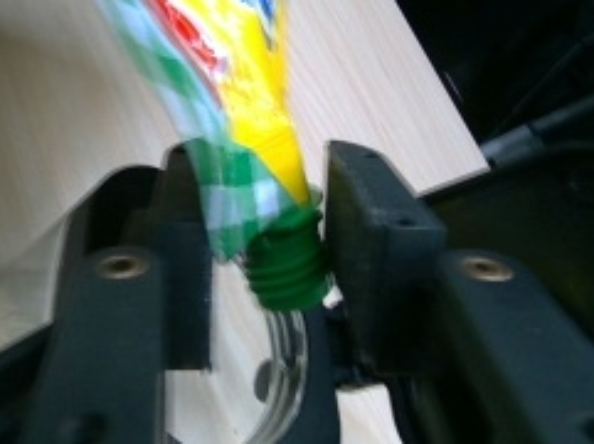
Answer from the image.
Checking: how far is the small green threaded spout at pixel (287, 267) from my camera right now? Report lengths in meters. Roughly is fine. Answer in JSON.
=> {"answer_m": 0.09}
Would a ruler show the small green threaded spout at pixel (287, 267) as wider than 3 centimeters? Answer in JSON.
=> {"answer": false}
